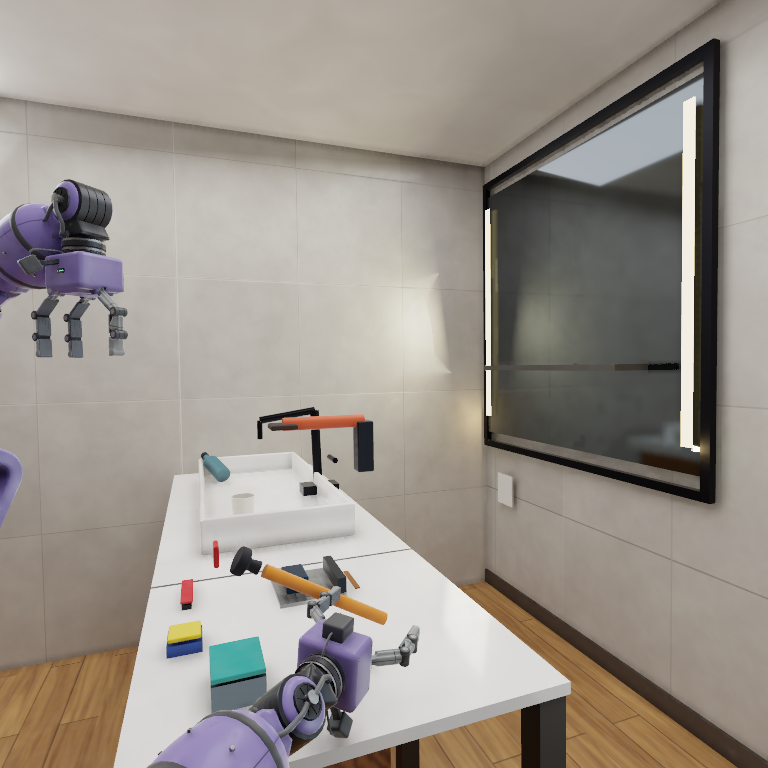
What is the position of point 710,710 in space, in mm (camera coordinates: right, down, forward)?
(1151, 1151, 1774)

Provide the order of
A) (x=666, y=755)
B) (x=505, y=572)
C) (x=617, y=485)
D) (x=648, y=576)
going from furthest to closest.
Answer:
(x=505, y=572) > (x=617, y=485) > (x=648, y=576) > (x=666, y=755)

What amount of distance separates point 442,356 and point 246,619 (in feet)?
7.113

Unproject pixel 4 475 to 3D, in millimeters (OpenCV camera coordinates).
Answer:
(-405, 98, 537)

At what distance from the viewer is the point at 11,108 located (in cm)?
221.9

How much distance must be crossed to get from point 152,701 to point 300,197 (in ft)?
7.906

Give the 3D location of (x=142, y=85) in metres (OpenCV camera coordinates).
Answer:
(-1.023, -1.264, 2.132)

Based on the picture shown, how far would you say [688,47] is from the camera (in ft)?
5.876

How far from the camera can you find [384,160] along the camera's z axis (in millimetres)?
2831

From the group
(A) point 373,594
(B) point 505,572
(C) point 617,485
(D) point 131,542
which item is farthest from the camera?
(B) point 505,572

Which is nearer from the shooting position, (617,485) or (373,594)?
(373,594)

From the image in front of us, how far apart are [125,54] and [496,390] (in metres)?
2.322

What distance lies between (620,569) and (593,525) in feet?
0.694

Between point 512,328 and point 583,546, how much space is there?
3.821 feet

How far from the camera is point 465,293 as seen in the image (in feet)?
9.955

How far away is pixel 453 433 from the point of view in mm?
3033

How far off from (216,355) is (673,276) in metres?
2.046

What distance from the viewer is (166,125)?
2.437 metres

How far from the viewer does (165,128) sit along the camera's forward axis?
243.6cm

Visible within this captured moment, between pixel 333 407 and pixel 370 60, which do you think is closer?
pixel 370 60

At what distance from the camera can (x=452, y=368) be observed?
3018 millimetres

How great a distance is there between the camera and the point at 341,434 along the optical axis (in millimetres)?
2788

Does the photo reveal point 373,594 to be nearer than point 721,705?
Yes
